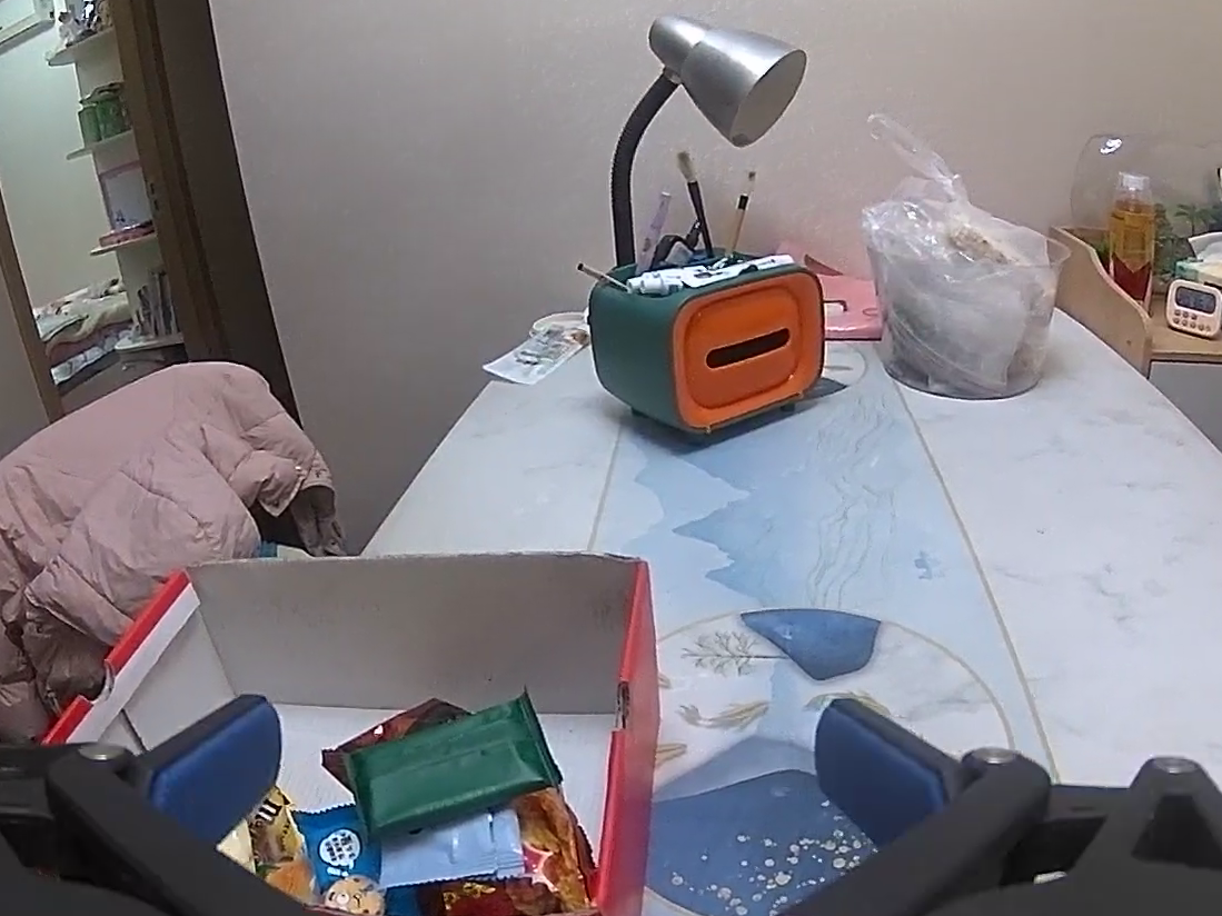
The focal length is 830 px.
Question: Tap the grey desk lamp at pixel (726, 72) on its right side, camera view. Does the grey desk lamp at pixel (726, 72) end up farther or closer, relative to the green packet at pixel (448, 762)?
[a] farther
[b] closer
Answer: b

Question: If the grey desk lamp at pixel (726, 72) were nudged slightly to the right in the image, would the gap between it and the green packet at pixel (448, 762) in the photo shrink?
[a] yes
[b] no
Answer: b

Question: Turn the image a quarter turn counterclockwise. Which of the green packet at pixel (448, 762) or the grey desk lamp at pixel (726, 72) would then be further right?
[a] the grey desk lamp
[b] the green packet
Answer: b

